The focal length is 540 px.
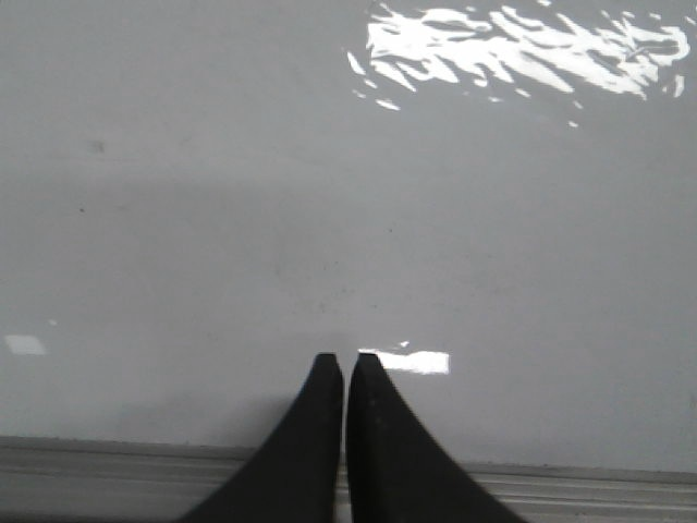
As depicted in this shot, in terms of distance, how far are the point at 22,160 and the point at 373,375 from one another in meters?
0.110

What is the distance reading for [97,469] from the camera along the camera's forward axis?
137mm

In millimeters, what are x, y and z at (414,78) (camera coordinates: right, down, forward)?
(19, -46, 153)

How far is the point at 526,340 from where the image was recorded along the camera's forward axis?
147 millimetres

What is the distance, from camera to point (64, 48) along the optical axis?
0.478 ft

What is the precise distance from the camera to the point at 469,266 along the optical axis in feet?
0.485

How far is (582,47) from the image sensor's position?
0.158m

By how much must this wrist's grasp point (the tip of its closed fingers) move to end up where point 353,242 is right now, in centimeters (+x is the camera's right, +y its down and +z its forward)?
(0.2, -3.2, 3.0)

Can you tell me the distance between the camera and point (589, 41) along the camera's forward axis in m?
0.158

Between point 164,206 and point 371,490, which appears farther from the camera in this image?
point 164,206

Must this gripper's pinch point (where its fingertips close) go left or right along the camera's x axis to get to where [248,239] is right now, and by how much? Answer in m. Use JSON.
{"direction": "left", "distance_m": 0.027}

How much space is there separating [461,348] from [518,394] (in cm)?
2.0

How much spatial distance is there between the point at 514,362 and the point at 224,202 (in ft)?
0.294

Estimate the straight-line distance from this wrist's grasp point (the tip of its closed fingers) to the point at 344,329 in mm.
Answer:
30

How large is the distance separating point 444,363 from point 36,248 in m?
0.112

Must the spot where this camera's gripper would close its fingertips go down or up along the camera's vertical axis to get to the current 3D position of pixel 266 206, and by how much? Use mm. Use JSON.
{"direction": "up", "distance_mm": 42}

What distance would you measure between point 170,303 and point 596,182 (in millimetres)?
123

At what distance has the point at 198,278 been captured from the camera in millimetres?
144

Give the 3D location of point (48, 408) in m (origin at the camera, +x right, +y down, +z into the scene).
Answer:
(-0.078, 0.043, 0.140)

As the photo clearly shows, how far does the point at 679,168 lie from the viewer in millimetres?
155

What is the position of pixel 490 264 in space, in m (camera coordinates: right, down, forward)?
(0.039, 0.007, 0.148)

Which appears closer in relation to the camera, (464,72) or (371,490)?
(371,490)

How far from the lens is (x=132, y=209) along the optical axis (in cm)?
14.4

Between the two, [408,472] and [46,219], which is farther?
[46,219]

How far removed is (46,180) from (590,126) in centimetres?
15.1
